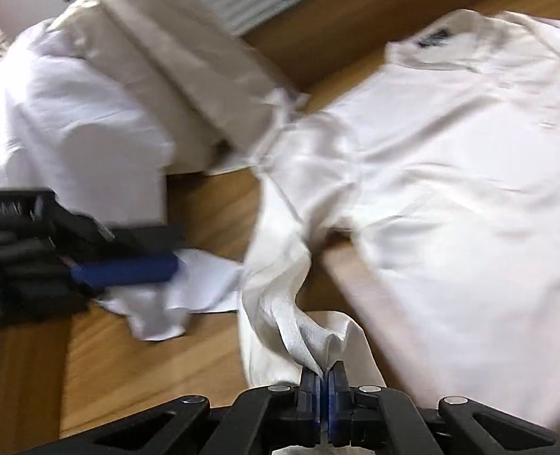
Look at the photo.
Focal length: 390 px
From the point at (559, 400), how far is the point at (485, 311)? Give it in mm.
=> 83
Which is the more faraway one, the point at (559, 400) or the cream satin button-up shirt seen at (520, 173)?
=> cream satin button-up shirt seen at (520, 173)
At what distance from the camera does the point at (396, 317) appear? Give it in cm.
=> 27.7
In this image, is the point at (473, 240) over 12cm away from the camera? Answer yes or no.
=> Yes.
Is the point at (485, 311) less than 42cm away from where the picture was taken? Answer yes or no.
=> Yes.
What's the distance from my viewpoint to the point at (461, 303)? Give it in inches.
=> 10.1
